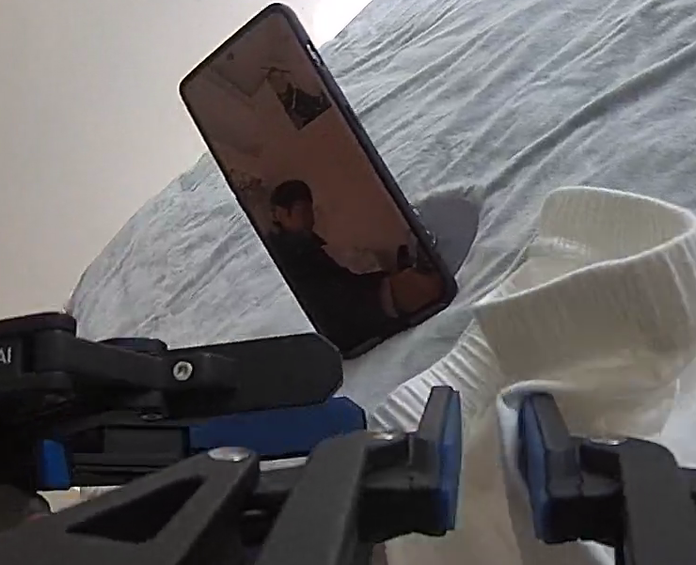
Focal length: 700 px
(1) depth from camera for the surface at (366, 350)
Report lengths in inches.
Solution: Roughly 13.4 inches.
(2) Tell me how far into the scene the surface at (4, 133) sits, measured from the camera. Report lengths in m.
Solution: Roughly 1.399 meters.
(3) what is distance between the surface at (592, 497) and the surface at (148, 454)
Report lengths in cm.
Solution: Roughly 18.1 centimeters.
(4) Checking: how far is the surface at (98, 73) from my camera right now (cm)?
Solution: Roughly 142.8 centimeters.
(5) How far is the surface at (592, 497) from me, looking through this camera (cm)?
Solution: Roughly 8.5 centimeters.
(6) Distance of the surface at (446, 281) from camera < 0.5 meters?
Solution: Yep.
